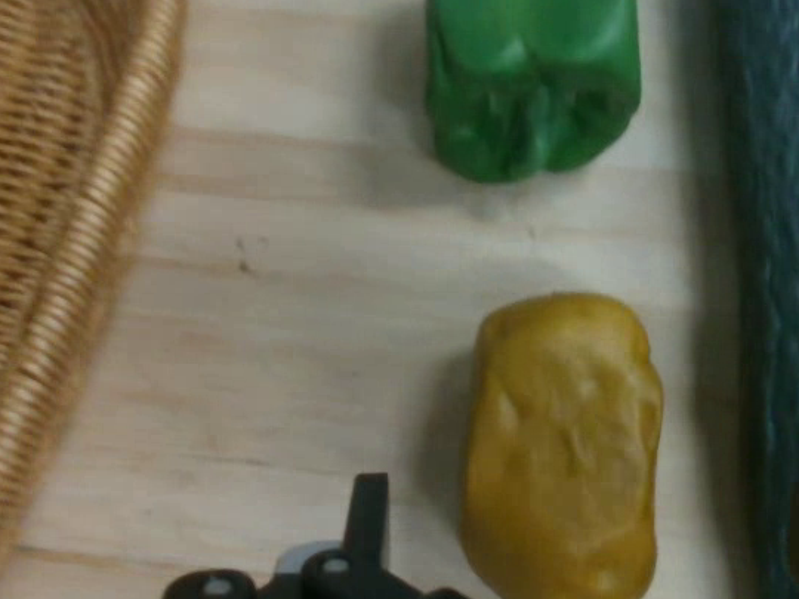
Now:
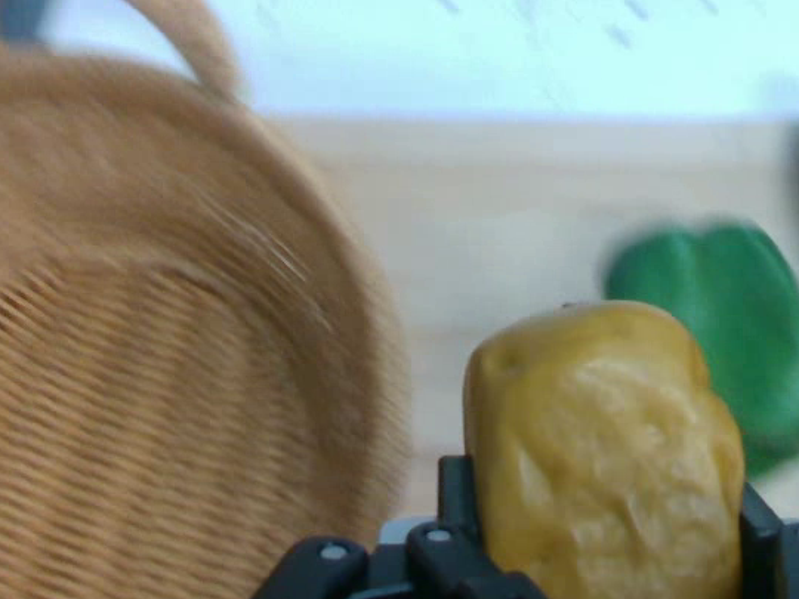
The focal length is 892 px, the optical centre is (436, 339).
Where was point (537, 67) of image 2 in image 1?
out of view
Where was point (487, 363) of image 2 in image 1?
moved
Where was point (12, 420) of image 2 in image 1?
out of view
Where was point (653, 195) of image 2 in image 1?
out of view
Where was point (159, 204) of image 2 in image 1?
out of view
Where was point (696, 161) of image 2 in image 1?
out of view
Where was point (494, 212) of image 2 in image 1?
out of view
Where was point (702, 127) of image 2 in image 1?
out of view
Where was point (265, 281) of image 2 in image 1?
out of view
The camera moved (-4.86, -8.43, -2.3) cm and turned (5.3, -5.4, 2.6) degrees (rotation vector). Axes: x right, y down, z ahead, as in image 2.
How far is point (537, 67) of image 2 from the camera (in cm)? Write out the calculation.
In image 1: out of view, so can't triangulate
Depth by eye ≈ 38.6 cm
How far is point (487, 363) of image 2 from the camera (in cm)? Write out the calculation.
In image 1: it moved, so can't triangulate
Depth by eye ≈ 16.4 cm
